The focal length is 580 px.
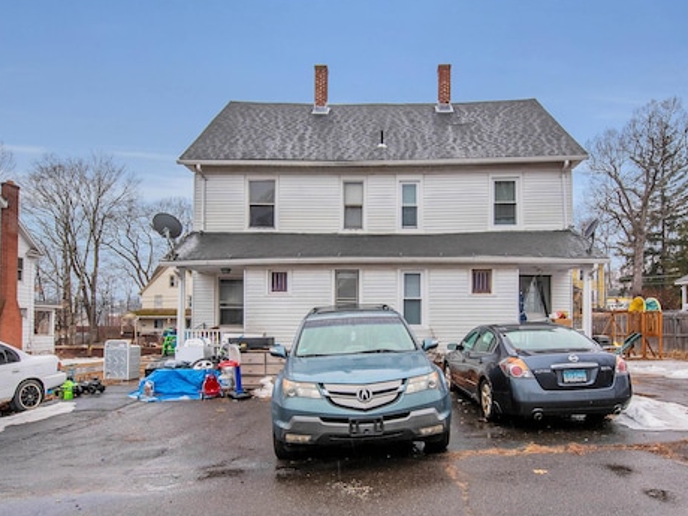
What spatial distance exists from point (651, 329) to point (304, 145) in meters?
13.6

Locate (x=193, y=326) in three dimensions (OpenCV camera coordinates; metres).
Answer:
(-4.24, 1.95, 16.78)

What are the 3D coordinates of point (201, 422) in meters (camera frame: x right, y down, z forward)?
(-2.18, 2.53, 9.10)

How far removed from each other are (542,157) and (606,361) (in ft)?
32.9

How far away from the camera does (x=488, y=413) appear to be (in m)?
8.16

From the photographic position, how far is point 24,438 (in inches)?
342

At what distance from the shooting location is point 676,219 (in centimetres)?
4080

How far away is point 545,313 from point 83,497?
525 inches

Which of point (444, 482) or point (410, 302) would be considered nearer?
point (444, 482)

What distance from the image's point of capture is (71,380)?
12843 millimetres

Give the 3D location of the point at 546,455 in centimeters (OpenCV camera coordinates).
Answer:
(224, 217, 623)

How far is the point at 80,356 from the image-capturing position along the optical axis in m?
32.6

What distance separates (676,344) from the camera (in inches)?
785

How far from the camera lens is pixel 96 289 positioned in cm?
5024

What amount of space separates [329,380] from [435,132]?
1388 centimetres

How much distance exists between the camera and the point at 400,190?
17.2m

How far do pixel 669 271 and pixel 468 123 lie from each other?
31.0 m

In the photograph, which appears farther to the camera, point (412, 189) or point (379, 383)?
point (412, 189)

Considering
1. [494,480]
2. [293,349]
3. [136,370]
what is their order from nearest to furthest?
1. [494,480]
2. [293,349]
3. [136,370]

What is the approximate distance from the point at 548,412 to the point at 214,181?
1289 centimetres

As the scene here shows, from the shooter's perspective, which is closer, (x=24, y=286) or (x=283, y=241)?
(x=283, y=241)

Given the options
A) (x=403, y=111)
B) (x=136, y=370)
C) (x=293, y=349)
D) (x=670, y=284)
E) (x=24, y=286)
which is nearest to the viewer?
(x=293, y=349)

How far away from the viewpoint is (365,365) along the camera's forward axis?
631cm
